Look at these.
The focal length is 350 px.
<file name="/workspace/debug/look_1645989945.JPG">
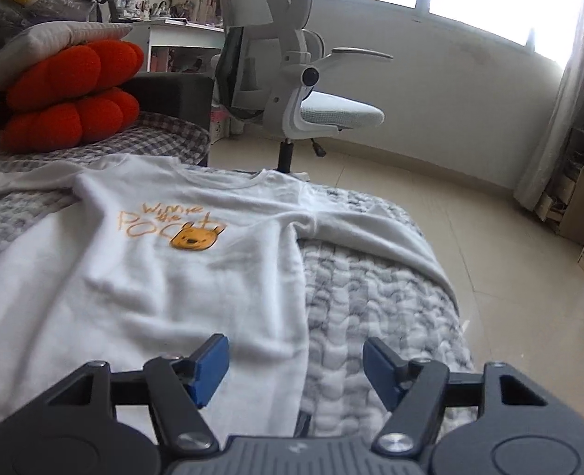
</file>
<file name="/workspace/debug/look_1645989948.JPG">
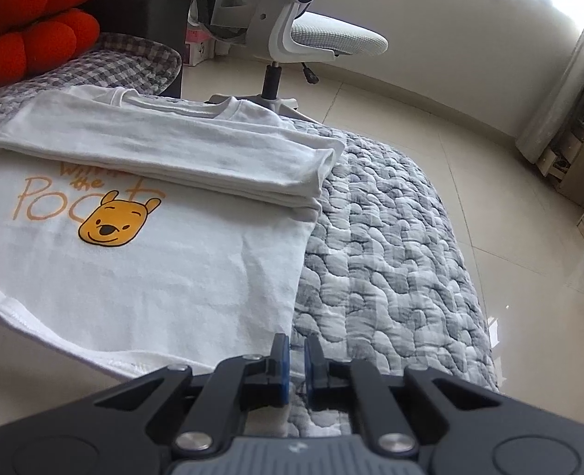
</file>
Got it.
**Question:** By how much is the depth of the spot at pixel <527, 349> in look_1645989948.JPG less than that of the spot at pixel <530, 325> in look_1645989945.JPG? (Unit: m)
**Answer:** 0.21 m

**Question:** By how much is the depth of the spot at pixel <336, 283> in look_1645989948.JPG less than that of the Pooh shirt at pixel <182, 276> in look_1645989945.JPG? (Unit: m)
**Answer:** 0.08 m

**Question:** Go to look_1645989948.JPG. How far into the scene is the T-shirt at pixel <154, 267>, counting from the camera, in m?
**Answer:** around 0.19 m

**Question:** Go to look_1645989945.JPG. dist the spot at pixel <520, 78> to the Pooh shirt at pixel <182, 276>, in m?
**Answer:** around 2.48 m

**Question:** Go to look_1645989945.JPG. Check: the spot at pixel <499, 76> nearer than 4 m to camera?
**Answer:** yes

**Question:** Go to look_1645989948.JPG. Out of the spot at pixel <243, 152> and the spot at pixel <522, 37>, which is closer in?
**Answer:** the spot at pixel <243, 152>

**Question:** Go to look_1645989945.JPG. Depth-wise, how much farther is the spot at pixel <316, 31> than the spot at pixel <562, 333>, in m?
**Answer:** around 1.12 m

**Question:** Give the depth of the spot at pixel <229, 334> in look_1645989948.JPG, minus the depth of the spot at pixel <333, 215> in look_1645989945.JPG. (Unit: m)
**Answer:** -0.23 m

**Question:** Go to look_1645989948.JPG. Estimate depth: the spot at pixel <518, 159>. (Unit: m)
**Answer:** around 1.86 m

